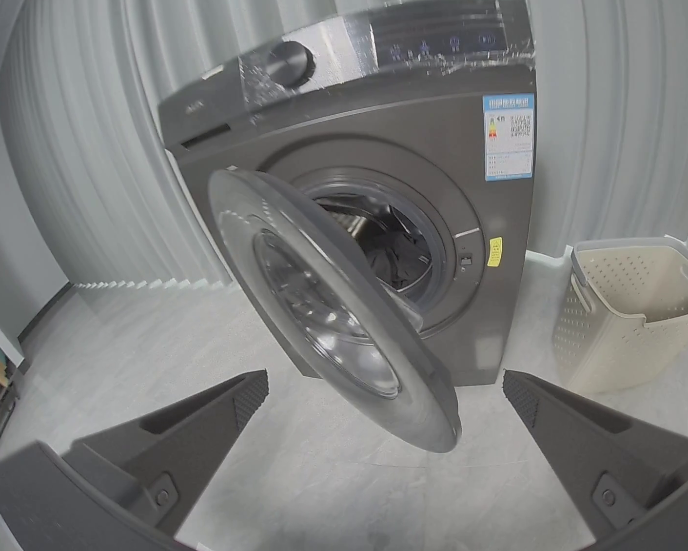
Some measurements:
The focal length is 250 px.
Comparing pixel (559,378) with pixel (168,371), the object at greater depth is pixel (168,371).
Pixel (591,347) is at a depth of 390 mm.
The z-distance from the camera to pixel (449,126) is 257 mm.
Comparing pixel (280,123) and pixel (496,399), the more distant object is pixel (496,399).
The depth of pixel (206,263) is 1379 mm.
